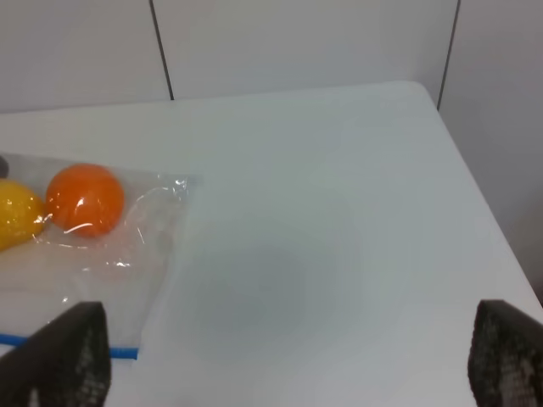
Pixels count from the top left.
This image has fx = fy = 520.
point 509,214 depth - 0.992 m.
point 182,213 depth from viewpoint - 0.579 m.
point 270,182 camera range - 0.613 m.
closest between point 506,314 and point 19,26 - Point 506,314.
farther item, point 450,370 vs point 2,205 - Point 2,205.
